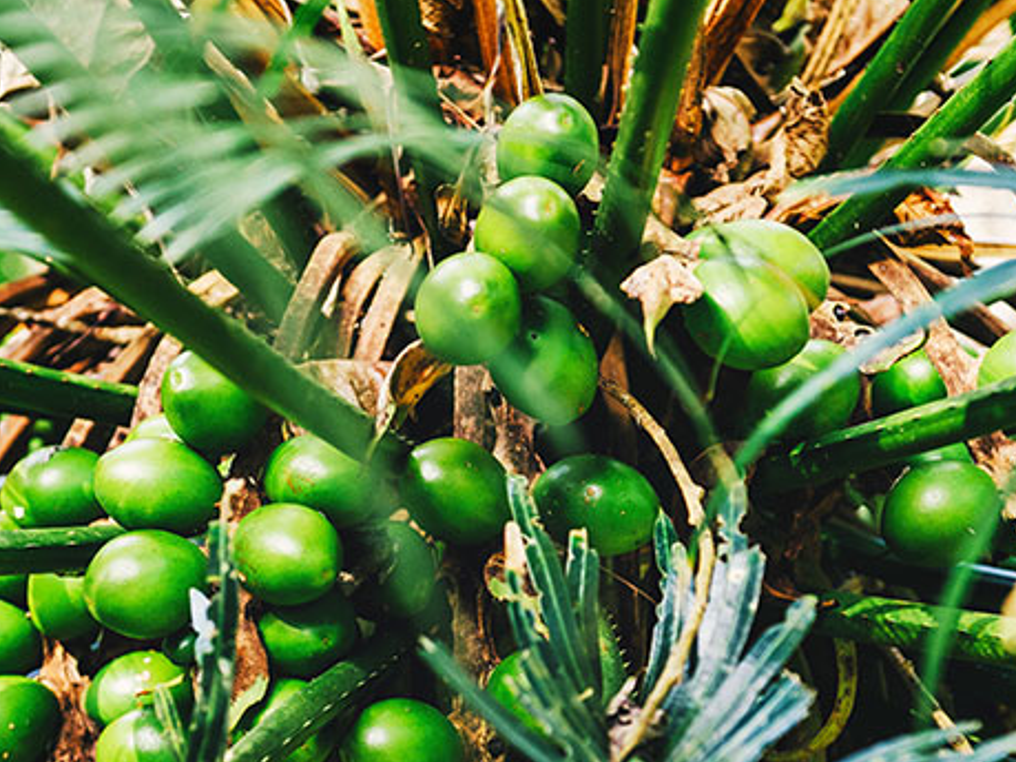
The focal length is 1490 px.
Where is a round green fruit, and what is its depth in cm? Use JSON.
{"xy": [747, 313], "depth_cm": 49.9}
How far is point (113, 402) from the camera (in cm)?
60.0
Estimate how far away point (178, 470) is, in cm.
52.8
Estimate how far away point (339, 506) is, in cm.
50.7
